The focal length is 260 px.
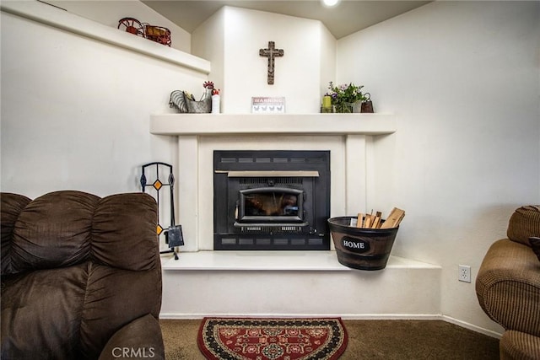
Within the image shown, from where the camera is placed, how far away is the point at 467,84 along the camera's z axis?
1.88 metres

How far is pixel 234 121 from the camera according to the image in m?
2.20

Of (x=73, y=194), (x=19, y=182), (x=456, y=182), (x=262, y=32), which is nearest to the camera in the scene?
(x=73, y=194)

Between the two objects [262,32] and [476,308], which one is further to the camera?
[262,32]

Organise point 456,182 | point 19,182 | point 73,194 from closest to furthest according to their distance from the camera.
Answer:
point 73,194
point 19,182
point 456,182

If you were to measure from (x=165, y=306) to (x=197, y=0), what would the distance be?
2466 millimetres

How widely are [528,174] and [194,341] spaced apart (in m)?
2.38

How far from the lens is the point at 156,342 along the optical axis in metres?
0.86

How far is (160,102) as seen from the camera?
2.29 meters

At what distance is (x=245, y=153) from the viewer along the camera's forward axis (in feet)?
7.80

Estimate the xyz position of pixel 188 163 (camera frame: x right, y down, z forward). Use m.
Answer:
(-0.71, -0.15, 2.32)

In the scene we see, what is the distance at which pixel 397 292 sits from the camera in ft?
6.40

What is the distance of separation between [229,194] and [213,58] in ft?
4.18

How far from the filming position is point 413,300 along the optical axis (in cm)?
195

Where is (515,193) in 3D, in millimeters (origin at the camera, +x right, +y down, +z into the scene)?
(1586, 87, 1710)

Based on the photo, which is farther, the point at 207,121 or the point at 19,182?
the point at 207,121

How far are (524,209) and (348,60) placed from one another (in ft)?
6.03

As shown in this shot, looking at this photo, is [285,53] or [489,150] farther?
[285,53]

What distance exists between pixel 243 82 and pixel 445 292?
2.34 m

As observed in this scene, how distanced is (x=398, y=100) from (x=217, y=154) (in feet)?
5.35

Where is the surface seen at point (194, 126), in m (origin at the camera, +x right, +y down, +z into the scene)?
(-0.63, -0.44, 2.21)

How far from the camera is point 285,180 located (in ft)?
7.77

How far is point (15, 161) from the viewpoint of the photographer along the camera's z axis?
162cm
